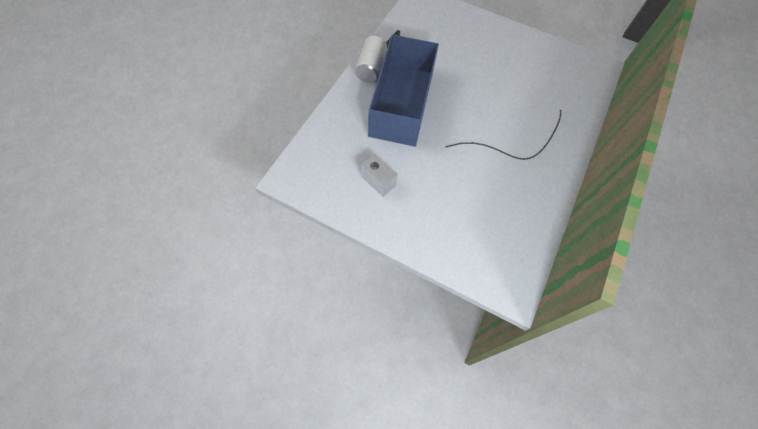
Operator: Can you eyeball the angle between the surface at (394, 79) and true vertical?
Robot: approximately 90°
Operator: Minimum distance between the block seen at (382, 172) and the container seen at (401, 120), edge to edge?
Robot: approximately 8.6 centimeters
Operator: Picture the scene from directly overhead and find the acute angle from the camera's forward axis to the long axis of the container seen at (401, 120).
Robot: approximately 8°
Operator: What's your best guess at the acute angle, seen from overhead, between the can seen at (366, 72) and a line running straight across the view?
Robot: approximately 77°
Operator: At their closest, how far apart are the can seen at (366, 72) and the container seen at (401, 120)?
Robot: approximately 1.5 centimeters
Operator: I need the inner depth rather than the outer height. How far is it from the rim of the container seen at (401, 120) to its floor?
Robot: approximately 10.4 centimeters
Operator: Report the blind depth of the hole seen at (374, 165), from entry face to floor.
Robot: approximately 2.3 centimeters
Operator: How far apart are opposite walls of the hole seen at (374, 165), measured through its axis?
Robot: approximately 2.3 centimeters
